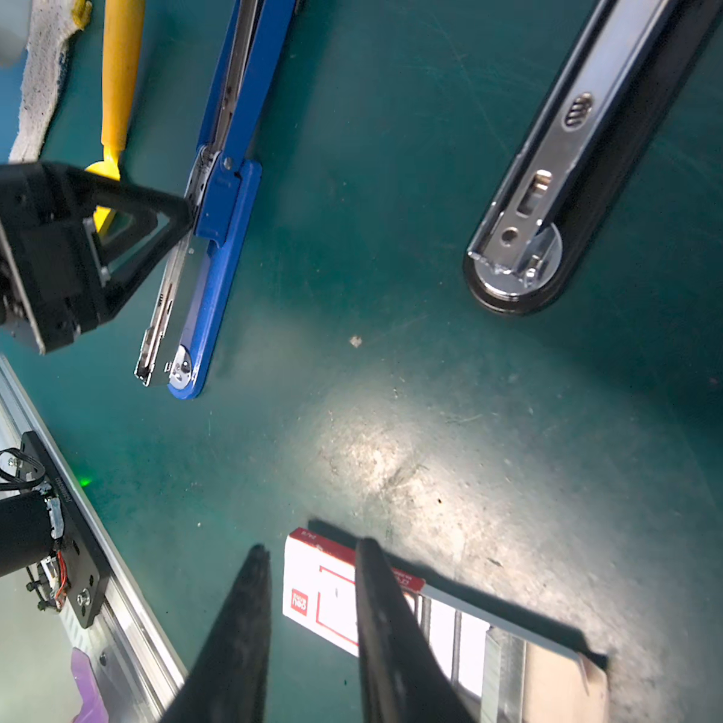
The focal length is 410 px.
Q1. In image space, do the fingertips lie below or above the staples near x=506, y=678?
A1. Above.

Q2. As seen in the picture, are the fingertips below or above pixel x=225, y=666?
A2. Above.

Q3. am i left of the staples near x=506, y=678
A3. yep

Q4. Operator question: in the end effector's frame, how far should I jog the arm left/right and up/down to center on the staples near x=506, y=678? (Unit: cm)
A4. Right 7.8 centimeters, then down 9.5 centimeters.

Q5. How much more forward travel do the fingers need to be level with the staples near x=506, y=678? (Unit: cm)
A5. 2.1 centimeters.

